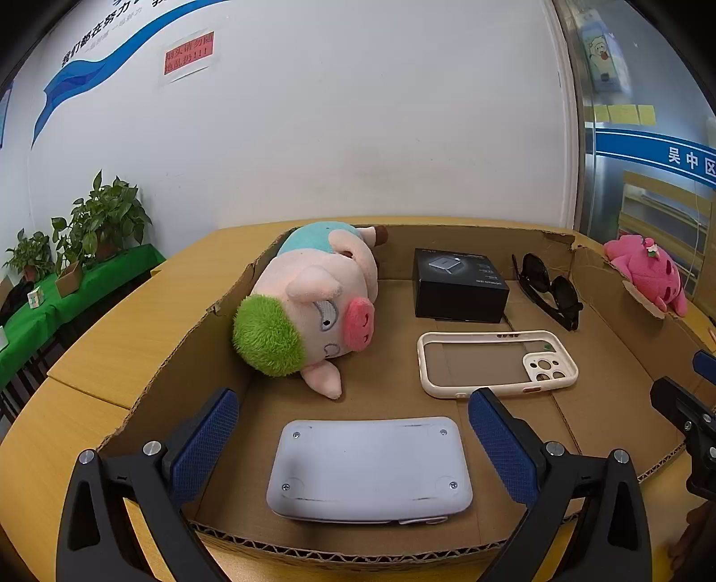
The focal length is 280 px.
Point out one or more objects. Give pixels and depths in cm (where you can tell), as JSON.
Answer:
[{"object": "cream phone case", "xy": [497, 363], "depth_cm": 22.6}, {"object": "black box", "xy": [458, 284], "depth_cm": 26.8}, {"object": "pink plush", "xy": [645, 273]}, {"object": "shallow cardboard tray", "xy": [196, 340], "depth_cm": 14.8}]

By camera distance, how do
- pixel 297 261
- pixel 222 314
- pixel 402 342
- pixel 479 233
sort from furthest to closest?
pixel 479 233, pixel 402 342, pixel 297 261, pixel 222 314

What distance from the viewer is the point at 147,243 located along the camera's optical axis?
908 mm

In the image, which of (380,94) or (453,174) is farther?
(453,174)

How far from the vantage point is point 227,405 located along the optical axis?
9.4 centimetres

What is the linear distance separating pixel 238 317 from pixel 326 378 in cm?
8.0

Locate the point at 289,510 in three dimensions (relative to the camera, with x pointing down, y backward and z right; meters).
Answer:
(0.100, -0.106, -0.032)

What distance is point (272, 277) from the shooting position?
0.652ft

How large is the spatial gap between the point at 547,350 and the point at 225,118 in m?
1.038

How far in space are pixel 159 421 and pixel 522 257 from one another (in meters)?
0.454

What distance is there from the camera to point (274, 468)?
4.95 inches

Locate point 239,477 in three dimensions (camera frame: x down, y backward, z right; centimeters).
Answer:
(11.1, -14.3, -7.5)

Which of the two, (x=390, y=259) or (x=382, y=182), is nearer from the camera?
(x=390, y=259)

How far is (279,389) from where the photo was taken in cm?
21.4

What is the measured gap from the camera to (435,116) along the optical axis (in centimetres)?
68.9

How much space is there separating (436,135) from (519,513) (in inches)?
36.52

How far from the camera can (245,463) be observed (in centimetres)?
15.3

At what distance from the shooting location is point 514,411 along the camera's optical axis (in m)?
0.177
